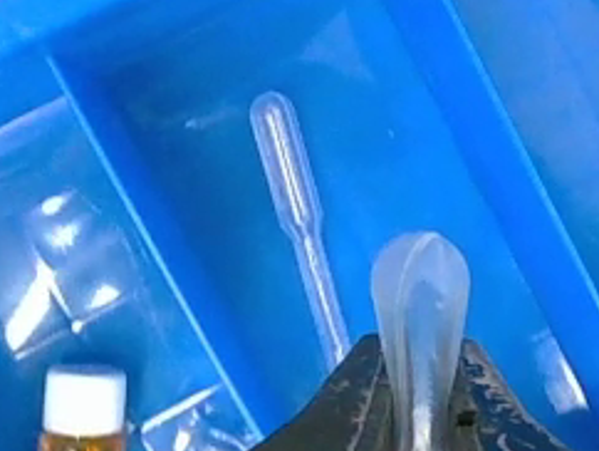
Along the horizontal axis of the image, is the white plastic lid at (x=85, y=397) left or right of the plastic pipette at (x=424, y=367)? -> left
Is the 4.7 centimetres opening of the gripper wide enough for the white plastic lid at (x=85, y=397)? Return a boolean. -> true
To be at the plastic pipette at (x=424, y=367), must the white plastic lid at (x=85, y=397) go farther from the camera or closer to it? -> closer
